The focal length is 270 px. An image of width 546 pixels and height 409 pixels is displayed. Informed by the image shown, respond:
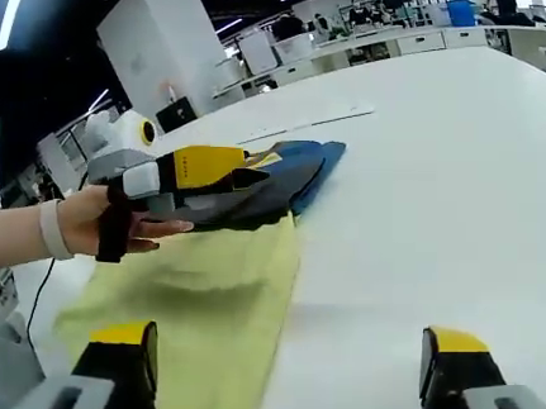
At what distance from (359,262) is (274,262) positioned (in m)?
0.07

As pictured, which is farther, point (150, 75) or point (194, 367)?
point (150, 75)

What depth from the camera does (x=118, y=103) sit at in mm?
3085

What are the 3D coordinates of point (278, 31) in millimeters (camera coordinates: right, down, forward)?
(52, -2712, 3545)

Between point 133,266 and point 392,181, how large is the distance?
1.058ft

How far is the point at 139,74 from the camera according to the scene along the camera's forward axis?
2.64 metres

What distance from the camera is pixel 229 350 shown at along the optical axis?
15.9 cm

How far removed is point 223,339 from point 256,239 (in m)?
0.10

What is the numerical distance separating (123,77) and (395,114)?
11.457 ft

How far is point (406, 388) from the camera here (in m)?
0.10

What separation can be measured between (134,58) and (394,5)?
4.91 m

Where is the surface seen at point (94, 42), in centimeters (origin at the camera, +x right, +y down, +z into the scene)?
(-252.8, -223.9, 259.1)

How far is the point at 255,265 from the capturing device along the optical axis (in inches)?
8.60

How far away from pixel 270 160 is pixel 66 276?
0.46 meters

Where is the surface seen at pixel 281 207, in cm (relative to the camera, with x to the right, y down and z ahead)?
(0.9, 0.3, 26.0)

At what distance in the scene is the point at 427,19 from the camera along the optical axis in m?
3.74

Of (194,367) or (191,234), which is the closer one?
(194,367)

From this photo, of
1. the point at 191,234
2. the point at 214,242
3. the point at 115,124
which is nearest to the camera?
the point at 115,124

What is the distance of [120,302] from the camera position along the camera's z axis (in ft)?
0.84

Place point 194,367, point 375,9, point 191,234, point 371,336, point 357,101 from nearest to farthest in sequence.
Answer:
point 371,336
point 194,367
point 191,234
point 357,101
point 375,9

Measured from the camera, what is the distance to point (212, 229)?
0.988ft

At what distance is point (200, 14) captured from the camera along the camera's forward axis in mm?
2720

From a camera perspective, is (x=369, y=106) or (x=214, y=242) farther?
(x=369, y=106)
